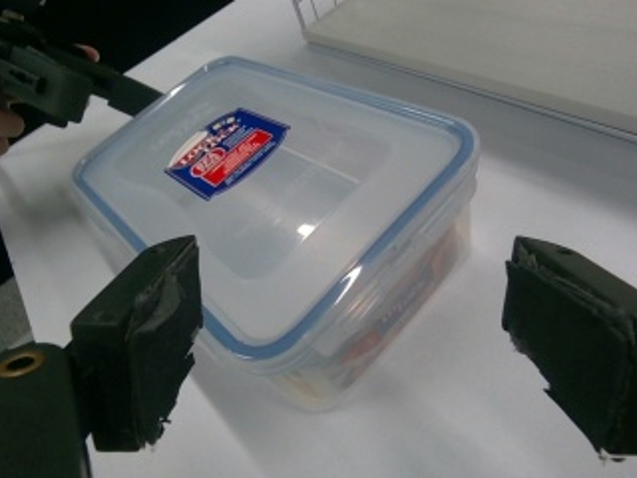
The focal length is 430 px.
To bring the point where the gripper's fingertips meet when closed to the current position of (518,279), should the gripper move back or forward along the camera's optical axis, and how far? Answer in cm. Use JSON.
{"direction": "back", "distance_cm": 2.1}

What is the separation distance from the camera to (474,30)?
0.300 meters

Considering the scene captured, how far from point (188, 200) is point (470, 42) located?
8.85 inches

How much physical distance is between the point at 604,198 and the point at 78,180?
267 mm

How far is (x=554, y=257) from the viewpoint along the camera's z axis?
8.5 centimetres

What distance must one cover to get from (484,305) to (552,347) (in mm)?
115

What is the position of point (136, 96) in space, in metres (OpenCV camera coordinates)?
(-0.123, -0.096, 0.290)

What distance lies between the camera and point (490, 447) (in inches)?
6.26

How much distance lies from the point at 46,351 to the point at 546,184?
229 mm

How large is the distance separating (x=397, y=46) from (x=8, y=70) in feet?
0.799

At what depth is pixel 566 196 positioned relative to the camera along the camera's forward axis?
21.5cm

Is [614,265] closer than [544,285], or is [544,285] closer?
[544,285]

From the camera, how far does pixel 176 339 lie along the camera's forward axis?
0.264 ft

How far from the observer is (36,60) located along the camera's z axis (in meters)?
0.208

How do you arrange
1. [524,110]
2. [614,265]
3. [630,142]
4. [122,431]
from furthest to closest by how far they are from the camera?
[524,110] > [630,142] > [614,265] > [122,431]

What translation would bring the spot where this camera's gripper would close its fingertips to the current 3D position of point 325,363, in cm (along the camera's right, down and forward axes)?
(-0.6, 3.9, 4.5)

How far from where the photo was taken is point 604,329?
2.70 inches

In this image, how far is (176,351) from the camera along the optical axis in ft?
0.264

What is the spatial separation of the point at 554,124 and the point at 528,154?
0.027m

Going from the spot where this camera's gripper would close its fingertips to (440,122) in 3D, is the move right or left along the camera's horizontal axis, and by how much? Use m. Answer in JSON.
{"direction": "right", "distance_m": 0.039}

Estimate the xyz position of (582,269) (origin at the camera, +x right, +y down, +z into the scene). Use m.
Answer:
(0.049, 0.006, 0.080)

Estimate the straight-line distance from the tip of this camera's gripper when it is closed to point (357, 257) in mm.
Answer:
29

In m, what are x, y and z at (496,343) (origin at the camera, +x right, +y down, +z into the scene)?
(0.075, 0.044, 0.181)

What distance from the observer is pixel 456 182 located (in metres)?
0.151

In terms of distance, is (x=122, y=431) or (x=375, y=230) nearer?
(x=122, y=431)

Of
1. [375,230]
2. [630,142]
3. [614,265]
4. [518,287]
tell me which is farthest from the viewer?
[630,142]

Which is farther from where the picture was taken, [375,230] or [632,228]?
[632,228]
